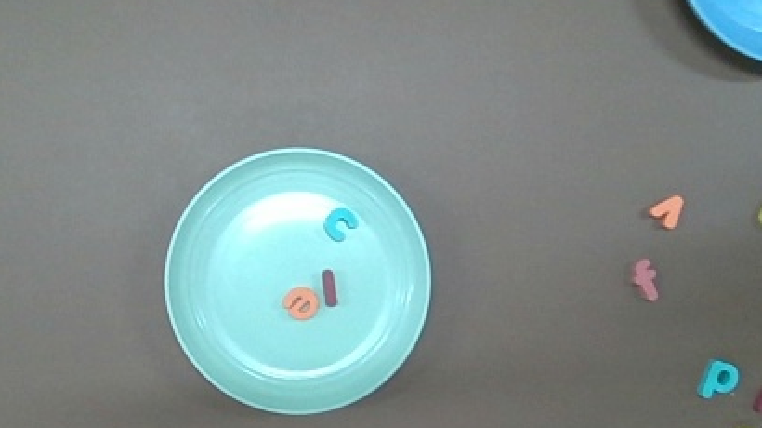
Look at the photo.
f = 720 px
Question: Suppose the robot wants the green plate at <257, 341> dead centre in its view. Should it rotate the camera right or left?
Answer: Left.

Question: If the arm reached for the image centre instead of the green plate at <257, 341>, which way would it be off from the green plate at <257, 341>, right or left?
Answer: Right.

